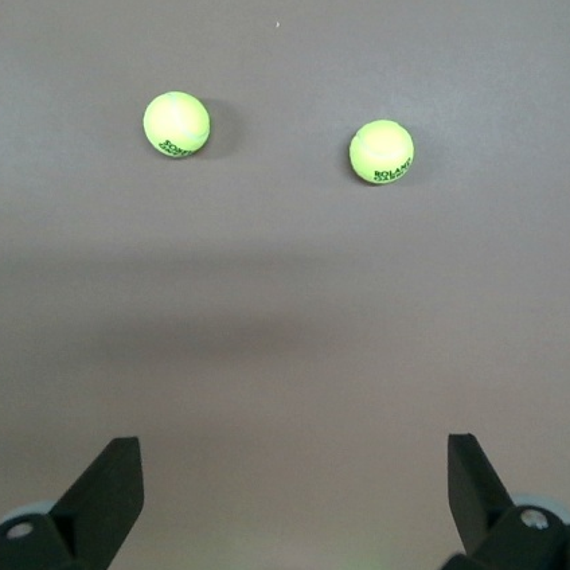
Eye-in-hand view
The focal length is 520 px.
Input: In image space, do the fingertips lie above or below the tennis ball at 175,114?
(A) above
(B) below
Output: (B) below
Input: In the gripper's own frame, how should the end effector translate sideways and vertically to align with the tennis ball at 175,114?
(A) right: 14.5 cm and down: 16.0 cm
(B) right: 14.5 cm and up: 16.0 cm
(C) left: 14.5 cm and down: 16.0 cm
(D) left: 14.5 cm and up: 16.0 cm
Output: (D) left: 14.5 cm and up: 16.0 cm
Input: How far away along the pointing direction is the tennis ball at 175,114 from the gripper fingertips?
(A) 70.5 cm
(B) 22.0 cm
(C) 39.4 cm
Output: (C) 39.4 cm
